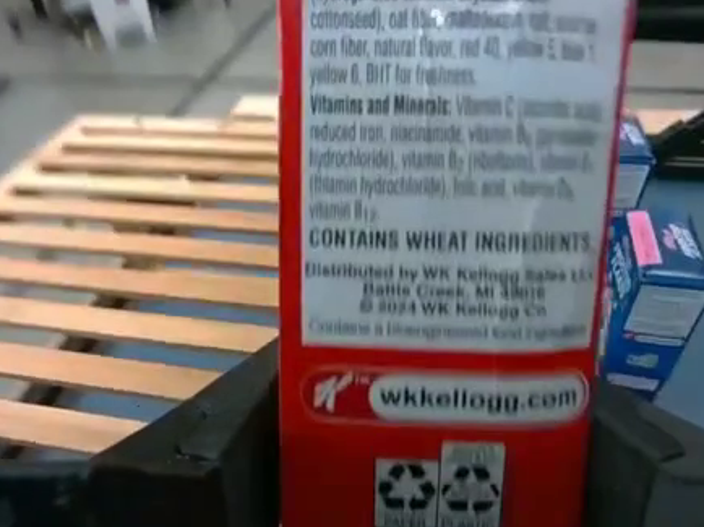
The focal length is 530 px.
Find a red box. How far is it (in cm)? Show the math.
Position in the image: (453, 258)
Endpoints: (279, 257), (605, 257)
Span in pixels = 605 - 279 = 326 px
True span: about 4.2 cm
Distance from the camera = focal length * true span / span in pixels = 530 * 4.2 / 326 = 6.8 cm
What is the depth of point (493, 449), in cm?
7.0
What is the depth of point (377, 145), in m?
0.065
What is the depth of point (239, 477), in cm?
6.5
